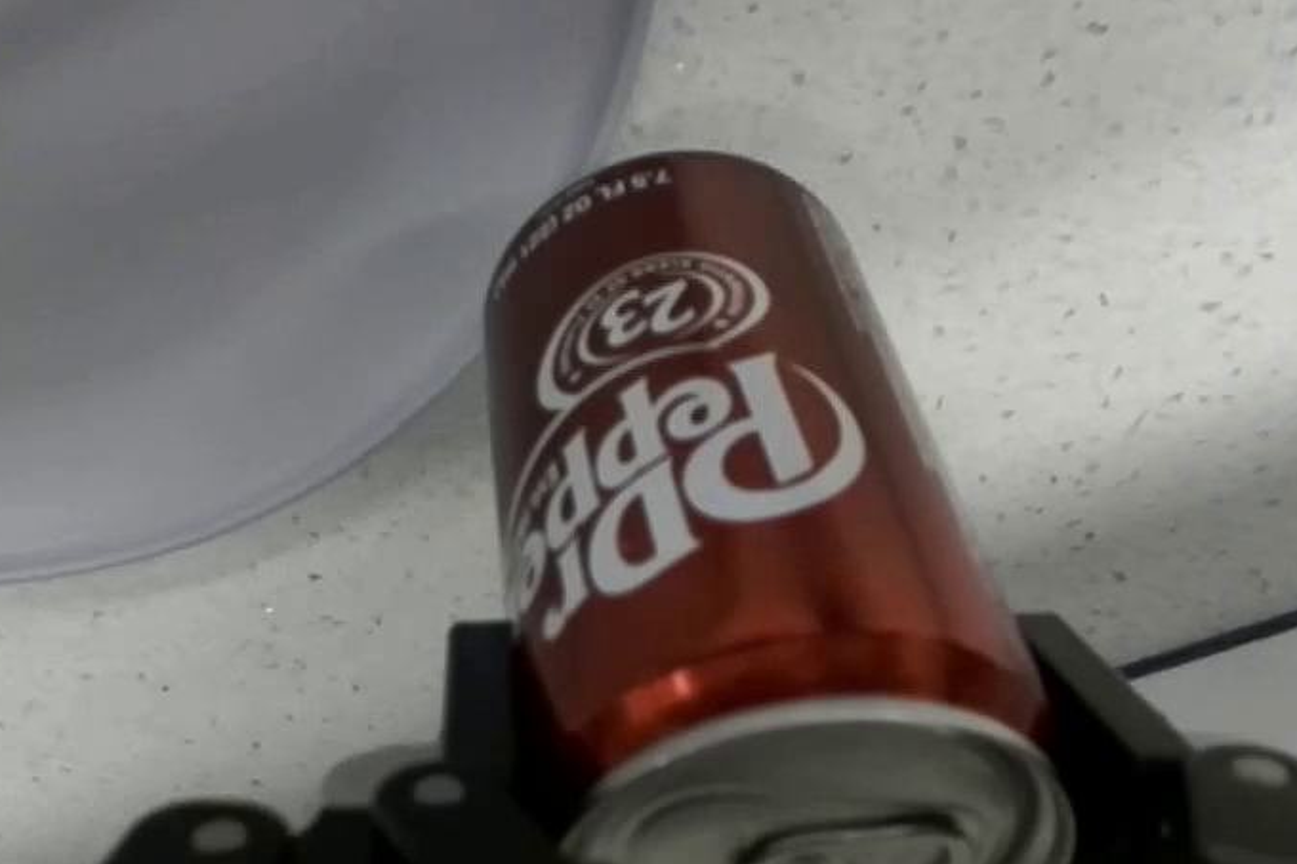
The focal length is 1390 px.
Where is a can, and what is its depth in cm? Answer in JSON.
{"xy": [765, 626], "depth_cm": 13.0}
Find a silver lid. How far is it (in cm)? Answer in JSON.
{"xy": [842, 832], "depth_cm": 13.8}
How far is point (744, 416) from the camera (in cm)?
15.0
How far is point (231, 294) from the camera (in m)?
0.26
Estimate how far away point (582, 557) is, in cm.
14.8
